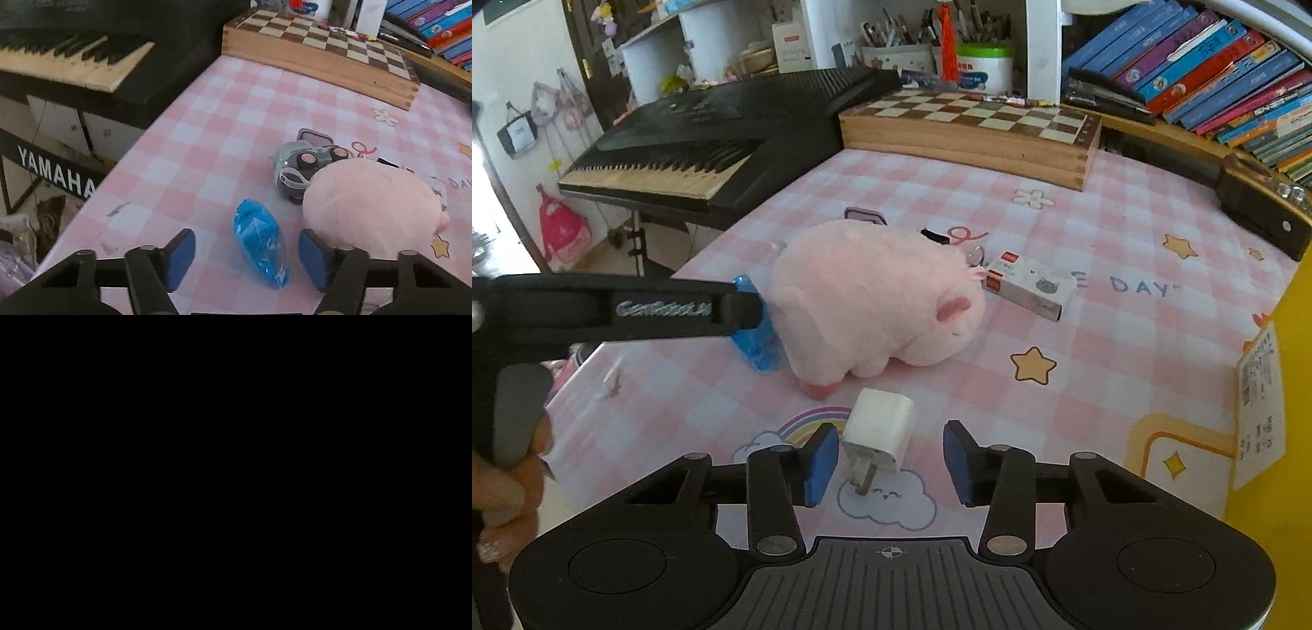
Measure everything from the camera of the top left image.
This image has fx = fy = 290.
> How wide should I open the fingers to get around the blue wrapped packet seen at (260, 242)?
Looks like 25mm.
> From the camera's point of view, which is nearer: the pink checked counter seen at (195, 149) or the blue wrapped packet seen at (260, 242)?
Closer: the blue wrapped packet
